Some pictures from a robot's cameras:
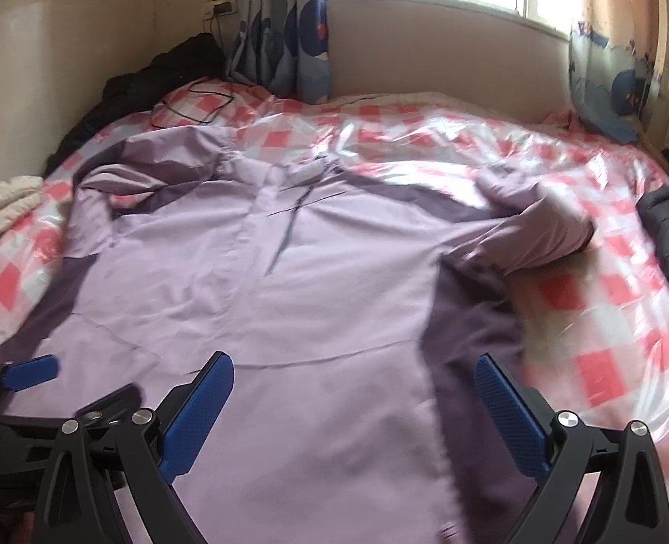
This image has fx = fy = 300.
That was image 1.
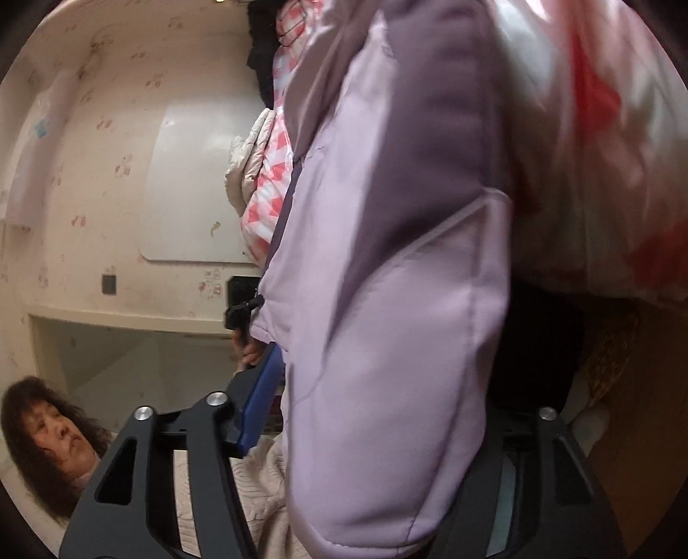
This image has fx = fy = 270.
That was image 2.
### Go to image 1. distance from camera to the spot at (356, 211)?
37.6 centimetres

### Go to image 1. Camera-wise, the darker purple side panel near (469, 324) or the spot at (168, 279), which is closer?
The darker purple side panel near (469, 324)

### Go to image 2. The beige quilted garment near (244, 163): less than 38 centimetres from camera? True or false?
False

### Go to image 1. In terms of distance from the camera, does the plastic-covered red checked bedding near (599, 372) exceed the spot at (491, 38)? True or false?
False

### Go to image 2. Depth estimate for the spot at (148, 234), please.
96.9 centimetres

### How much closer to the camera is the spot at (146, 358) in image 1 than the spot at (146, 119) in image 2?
67.2 centimetres

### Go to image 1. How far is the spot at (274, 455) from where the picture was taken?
15.5 centimetres

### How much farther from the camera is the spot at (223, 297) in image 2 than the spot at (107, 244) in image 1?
76.4 centimetres

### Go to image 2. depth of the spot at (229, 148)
105.1 centimetres

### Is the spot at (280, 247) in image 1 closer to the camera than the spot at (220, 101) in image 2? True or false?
True

